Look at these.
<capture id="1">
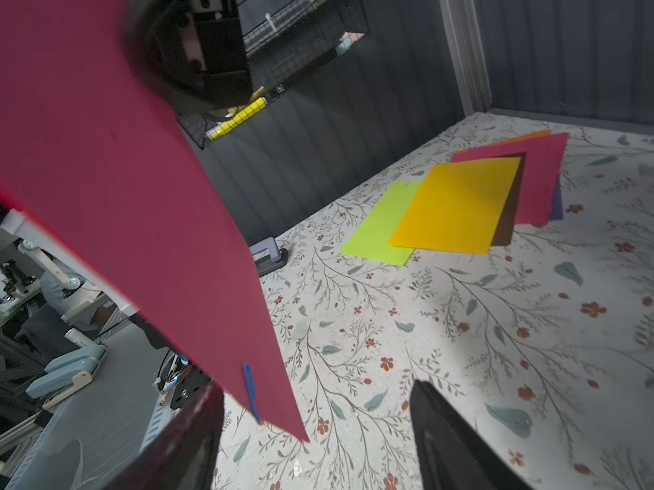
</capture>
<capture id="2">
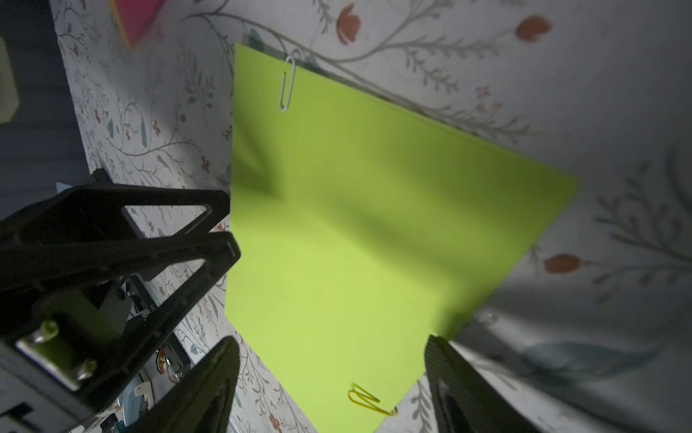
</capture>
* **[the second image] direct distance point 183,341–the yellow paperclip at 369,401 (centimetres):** 32.7
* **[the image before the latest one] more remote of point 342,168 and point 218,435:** point 342,168
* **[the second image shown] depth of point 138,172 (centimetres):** 28.0
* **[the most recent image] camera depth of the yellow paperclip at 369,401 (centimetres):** 13.7
